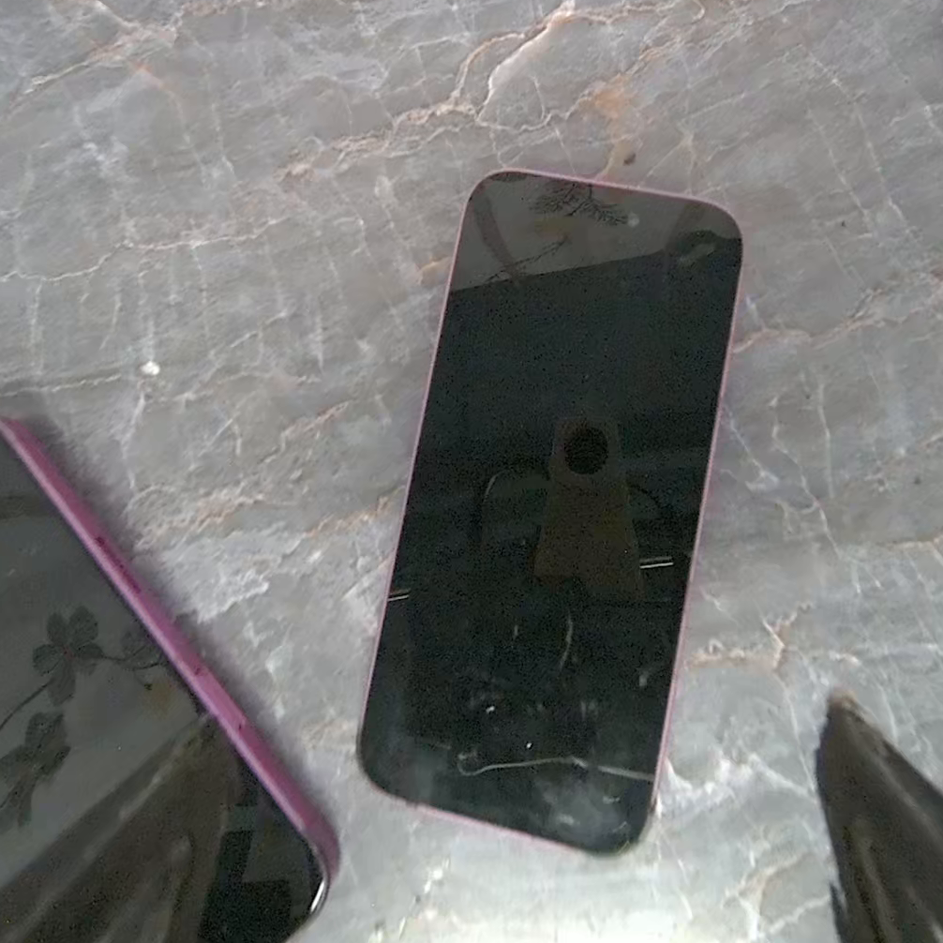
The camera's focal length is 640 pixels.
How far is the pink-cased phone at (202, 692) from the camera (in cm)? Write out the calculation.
True size ≈ 13.5 cm
Opposite edges: (15, 421), (331, 878)
Size in pixels = sqrt((331 - 15)^2 + (878 - 421)^2) = 556 px
Depth = focal length * true size / size in pixels = 640 * 13.5 / 556 = 15.5 cm
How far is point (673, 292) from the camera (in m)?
0.155
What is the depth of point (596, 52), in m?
0.174
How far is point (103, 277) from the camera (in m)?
0.177
